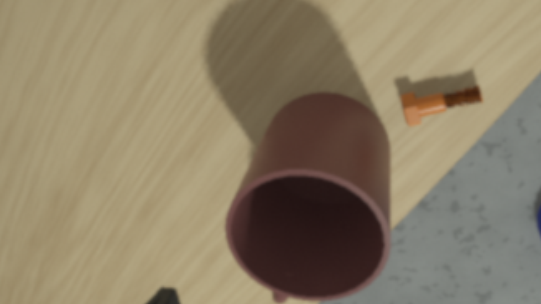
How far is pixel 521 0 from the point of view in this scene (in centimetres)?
25.0

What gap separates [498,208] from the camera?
12.47 inches

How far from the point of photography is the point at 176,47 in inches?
12.27

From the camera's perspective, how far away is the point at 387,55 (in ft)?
0.935

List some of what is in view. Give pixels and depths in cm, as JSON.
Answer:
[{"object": "mug", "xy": [316, 215], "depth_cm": 32.8}, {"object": "bolt", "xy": [437, 103], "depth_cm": 27.7}]

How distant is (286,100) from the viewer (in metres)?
0.313

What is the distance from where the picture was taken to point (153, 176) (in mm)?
365

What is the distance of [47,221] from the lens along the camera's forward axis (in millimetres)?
416

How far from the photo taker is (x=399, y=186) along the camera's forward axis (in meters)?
0.326
